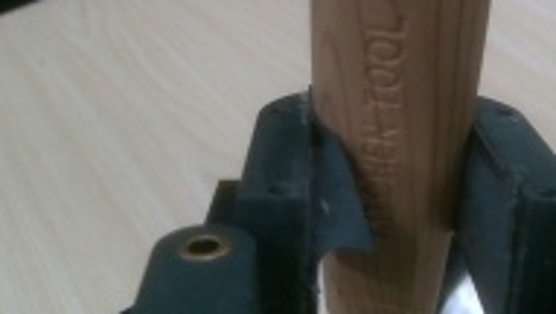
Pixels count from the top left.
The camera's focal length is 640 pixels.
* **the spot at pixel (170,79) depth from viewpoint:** 47 cm
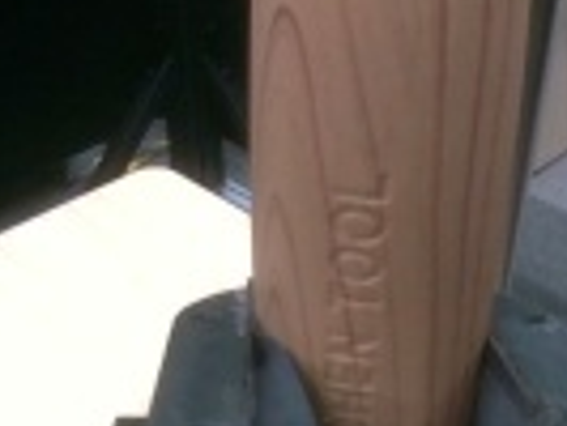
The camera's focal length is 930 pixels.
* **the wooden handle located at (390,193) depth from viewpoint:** 9 cm
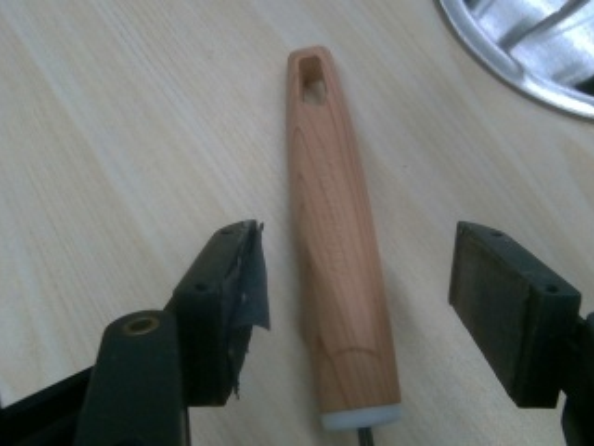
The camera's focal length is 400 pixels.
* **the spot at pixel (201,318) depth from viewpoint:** 7 cm
